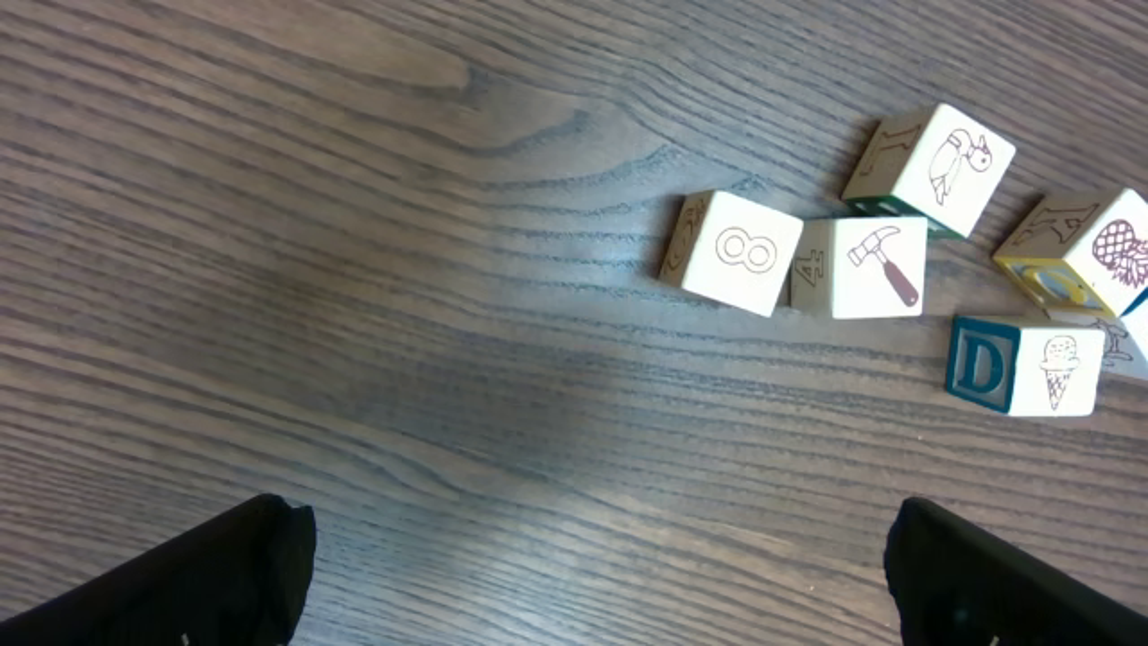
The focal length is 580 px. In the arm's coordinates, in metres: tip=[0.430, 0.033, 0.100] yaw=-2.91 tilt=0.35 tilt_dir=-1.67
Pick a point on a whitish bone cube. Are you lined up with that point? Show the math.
Whitish bone cube: pixel (1023, 359)
Going straight down, the gripper lands at: (536, 383)
Error right in the image ~ 0.157 m
Error up in the image ~ 0.012 m
Image right, in the arm's axes = (cos(yaw), sin(yaw)) = (cos(-2.91), sin(-2.91)) = (-0.973, -0.230)
Image up, in the arm's axes = (-sin(yaw), cos(yaw)) = (0.230, -0.973)
Move = error right * image right + error up * image up = 0.157 * (-0.973, -0.230) + 0.012 * (0.230, -0.973) = (-0.150, -0.048) m
New position = tip + move = (0.430, 0.033) + (-0.150, -0.048) = (0.280, -0.015) m
Length of the move = sqrt((-0.150)**2 + (-0.048)**2) = 0.157 m
Lined up (within 0.02 m)? 0.157 >= 0.02, so no
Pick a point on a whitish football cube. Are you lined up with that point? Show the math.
Whitish football cube: pixel (736, 235)
Going straight down, the gripper lands at: (536, 383)
Error right in the image ~ 0.057 m
Error up in the image ~ 0.050 m
Image right, in the arm's axes = (cos(yaw), sin(yaw)) = (cos(-2.91), sin(-2.91)) = (-0.973, -0.230)
Image up, in the arm's axes = (-sin(yaw), cos(yaw)) = (0.230, -0.973)
Move = error right * image right + error up * image up = 0.057 * (-0.973, -0.230) + 0.050 * (0.230, -0.973) = (-0.044, -0.062) m
New position = tip + move = (0.430, 0.033) + (-0.044, -0.062) = (0.386, -0.029) m
Length of the move = sqrt((-0.044)**2 + (-0.062)**2) = 0.076 m
Lined up (within 0.02 m)? 0.076 >= 0.02, so no
